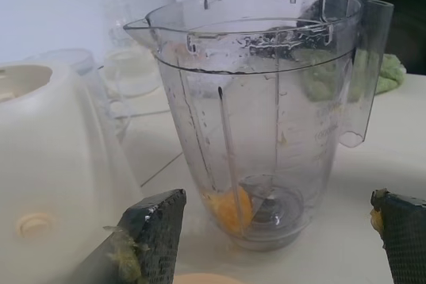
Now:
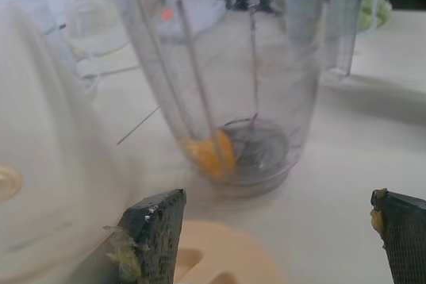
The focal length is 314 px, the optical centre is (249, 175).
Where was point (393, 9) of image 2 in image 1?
[407, 73]
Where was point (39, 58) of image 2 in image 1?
[89, 117]
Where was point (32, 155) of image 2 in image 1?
[72, 203]
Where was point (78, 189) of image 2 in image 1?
[107, 234]
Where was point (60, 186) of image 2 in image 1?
[92, 230]
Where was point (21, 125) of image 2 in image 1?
[68, 176]
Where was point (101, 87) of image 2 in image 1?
[130, 129]
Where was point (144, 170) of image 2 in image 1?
hidden
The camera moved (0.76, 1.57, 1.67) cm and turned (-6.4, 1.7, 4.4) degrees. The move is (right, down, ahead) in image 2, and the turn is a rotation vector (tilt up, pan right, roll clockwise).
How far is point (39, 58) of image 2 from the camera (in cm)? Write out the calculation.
Same point in image 1: (89, 117)
Lens distortion: small
With the camera's turn undone = (89, 117) rotated by (6.4, -1.7, -4.4) degrees = (67, 92)
Shift in y = 92 - 58 = 34 px
Pixels from centre = 92 - 175 = -83 px
Depth = (focal length * move down - pixels from centre * move ahead) / shift = (314 * 1.57 - (-83) * 1.67) / 34 = (492.98 - (-138.61)) / 34 = 631.59 / 34 = 18.6 cm
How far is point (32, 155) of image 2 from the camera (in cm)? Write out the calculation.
Same point in image 1: (72, 203)
Lens distortion: small
With the camera's turn undone = (72, 203) rotated by (6.4, -1.7, -4.4) degrees = (62, 182)
Shift in x = 62 - 32 = 30 px
Pixels from centre = 62 - 249 = -187 px
Depth = (focal length * move right - pixels from centre * move ahead) / shift = (314 * 0.76 - (-187) * 1.67) / 30 = (238.64 - (-312.29)) / 30 = 550.93 / 30 = 18.4 cm
